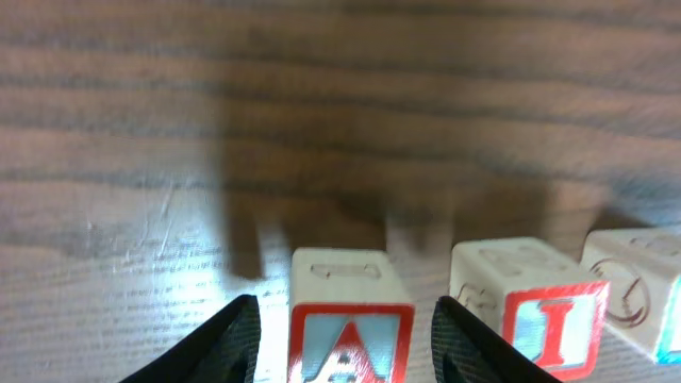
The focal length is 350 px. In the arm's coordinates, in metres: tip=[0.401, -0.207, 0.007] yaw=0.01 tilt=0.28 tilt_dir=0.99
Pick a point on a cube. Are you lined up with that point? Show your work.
Cube: pixel (526, 288)
Spot straight below the gripper: (339, 314)
Offset right in the image ≈ 0.043 m
Offset up in the image ≈ 0.013 m
Image right, in the arm's axes = (cos(yaw), sin(yaw)) = (cos(0.01), sin(0.01)) = (1.000, 0.010)
Image up, in the arm's axes = (-sin(yaw), cos(yaw)) = (-0.010, 1.000)
Move = offset right × image right + offset up × image up = 0.043 × (1.000, 0.010) + 0.013 × (-0.010, 1.000) = (0.043, 0.013) m
Target = tip + move = (0.401, -0.207) + (0.043, 0.013) = (0.444, -0.194) m
Distance to move = √(0.043² + 0.013²) = 0.045 m
Lined up (within 0.02 m)? 0.045 ≥ 0.02, so no
